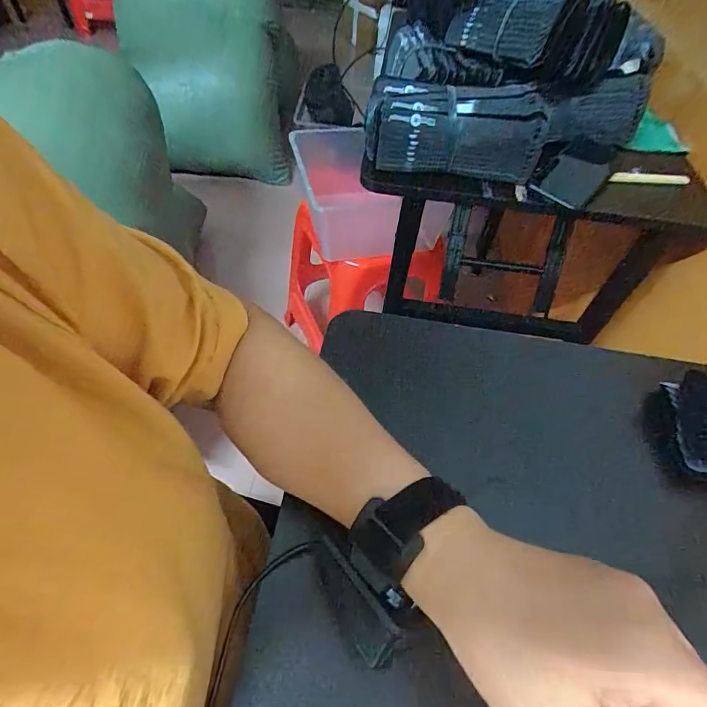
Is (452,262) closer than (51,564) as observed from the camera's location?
No

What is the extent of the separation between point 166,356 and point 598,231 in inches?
23.38

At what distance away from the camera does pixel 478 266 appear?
2.355 feet

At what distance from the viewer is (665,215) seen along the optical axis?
560 mm

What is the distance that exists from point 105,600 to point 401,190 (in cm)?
54.3

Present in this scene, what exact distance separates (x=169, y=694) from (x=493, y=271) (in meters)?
0.680

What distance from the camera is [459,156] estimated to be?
1.795ft

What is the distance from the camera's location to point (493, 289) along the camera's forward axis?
0.746m

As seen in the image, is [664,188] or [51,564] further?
[664,188]

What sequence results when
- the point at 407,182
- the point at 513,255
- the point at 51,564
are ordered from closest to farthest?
the point at 51,564
the point at 407,182
the point at 513,255

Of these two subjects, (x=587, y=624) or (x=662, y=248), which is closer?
(x=587, y=624)

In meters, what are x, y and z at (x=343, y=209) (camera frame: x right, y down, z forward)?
(-0.026, -0.380, 1.129)

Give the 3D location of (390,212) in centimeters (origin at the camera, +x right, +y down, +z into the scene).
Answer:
(9.1, -34.9, 105.8)

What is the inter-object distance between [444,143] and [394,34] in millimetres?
277

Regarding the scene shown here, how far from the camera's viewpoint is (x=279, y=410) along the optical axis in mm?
289

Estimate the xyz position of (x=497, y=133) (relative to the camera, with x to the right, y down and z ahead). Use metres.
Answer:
(0.177, -0.270, 0.525)

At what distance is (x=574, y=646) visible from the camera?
0.539ft

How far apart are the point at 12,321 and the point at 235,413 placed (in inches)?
6.04

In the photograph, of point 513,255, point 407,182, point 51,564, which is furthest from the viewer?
point 513,255

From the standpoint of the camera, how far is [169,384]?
0.790ft

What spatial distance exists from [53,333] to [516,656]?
0.228 metres

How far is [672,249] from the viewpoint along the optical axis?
1.975ft

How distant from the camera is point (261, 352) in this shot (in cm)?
30.6
